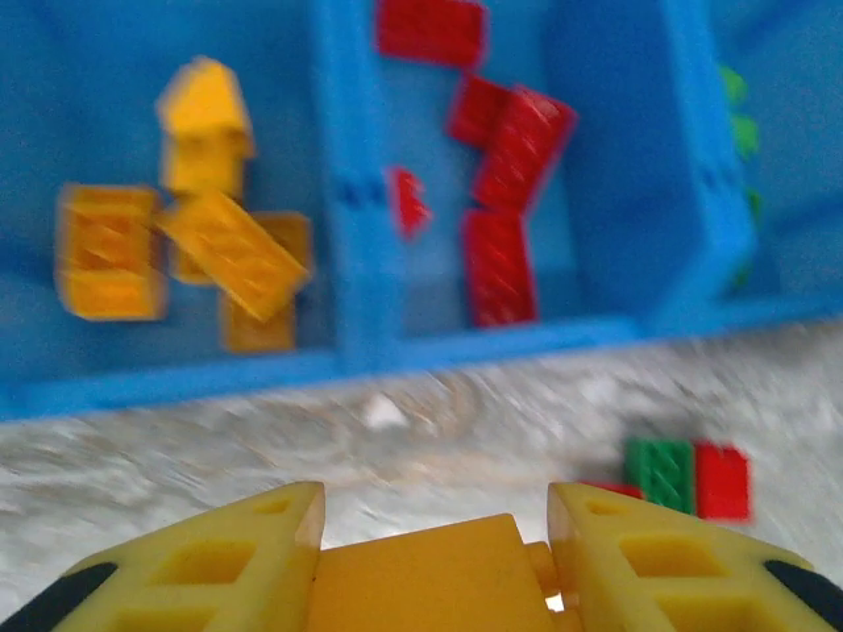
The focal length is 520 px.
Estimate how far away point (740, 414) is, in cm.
33.6
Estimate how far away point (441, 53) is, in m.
0.306
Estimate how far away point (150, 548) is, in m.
0.068
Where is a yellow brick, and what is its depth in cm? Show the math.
Position in the image: (422, 578)
Endpoints: (316, 573), (552, 573)
Size in the image = 552 - 316 = 236 px
Actual size ~ 3.9 cm
Depth = focal length * actual size / size in the image = 520 * 3.9 / 236 = 8.6 cm
